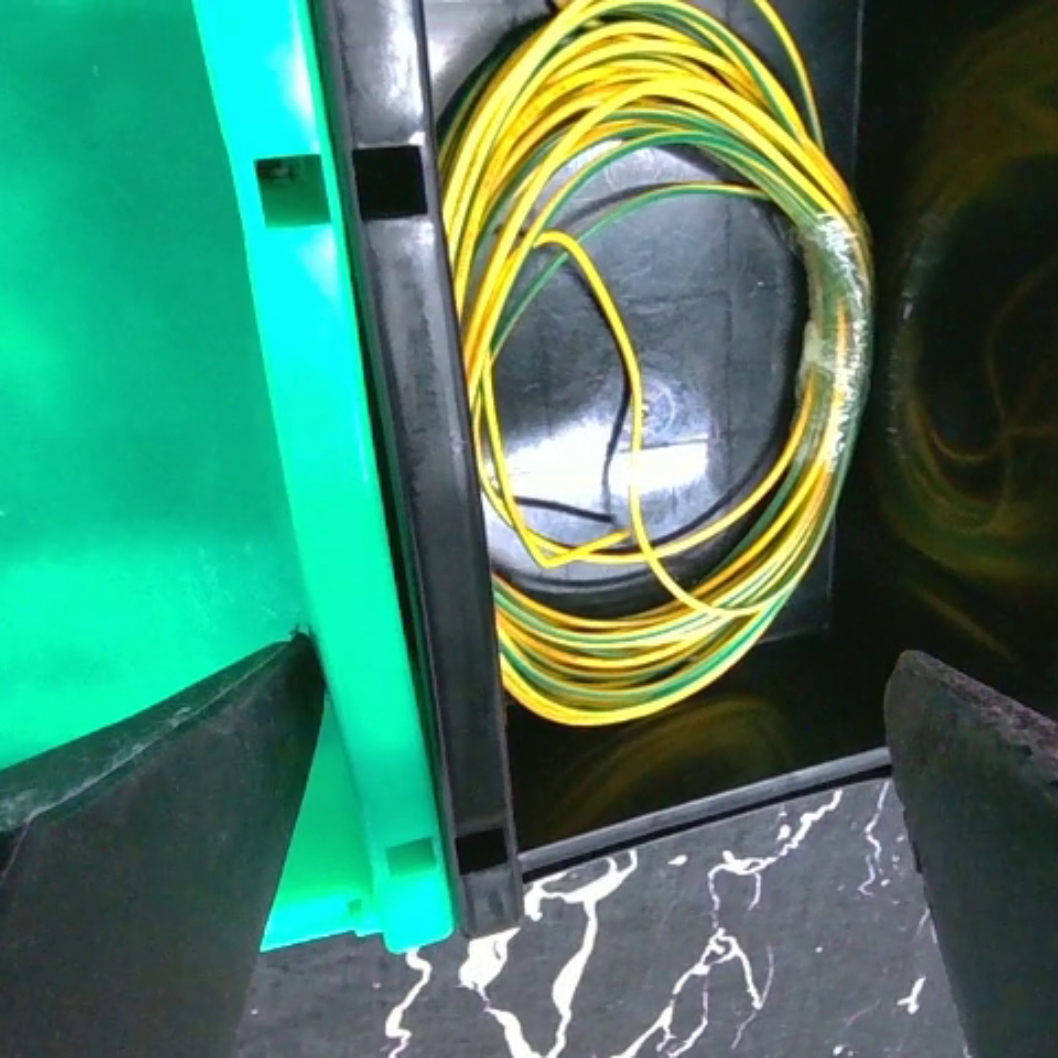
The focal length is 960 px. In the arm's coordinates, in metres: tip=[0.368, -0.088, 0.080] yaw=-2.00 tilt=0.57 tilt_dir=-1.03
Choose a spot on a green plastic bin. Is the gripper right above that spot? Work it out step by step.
Green plastic bin: at (40, 494)
Where the gripper would land: (508, 523)
Error right in the image ≈ -0.085 m
Error up in the image ≈ 0.015 m
Image right, in the arm's axes = (cos(yaw), sin(yaw)) = (cos(-2.00), sin(-2.00)) = (-0.416, -0.909)
Image up, in the arm's axes = (-sin(yaw), cos(yaw)) = (0.909, -0.416)
Move = error right * image right + error up * image up = -0.085 * (-0.416, -0.909) + 0.015 * (0.909, -0.416) = (0.049, 0.071) m
Goal = tip + move = (0.368, -0.088) + (0.049, 0.071) = (0.417, -0.017) m
Distance to move = sqrt(0.049^2 + 0.071^2) = 0.086 m
Lined up (within 0.02 m)? 0.086 >= 0.02, so no
